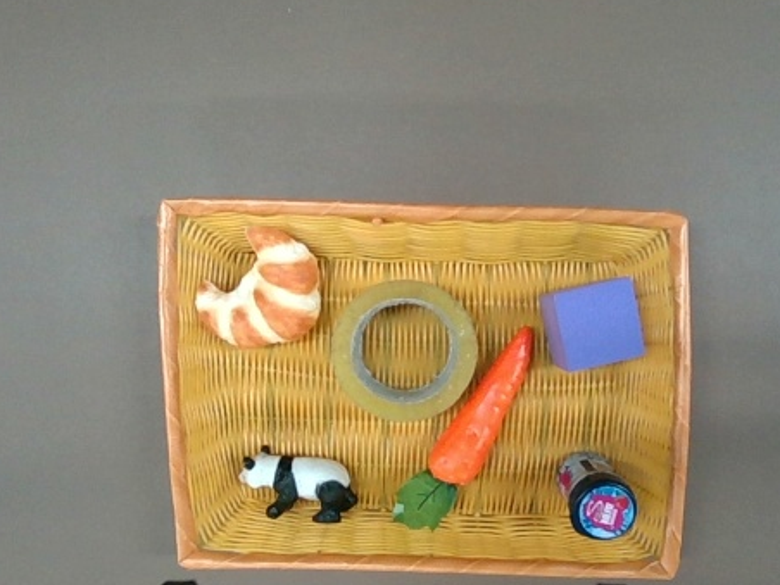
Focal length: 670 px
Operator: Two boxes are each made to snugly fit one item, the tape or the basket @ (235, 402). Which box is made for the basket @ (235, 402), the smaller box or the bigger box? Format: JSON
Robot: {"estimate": "the bigger box"}
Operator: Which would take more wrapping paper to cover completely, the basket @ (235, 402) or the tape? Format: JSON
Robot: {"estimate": "the basket"}
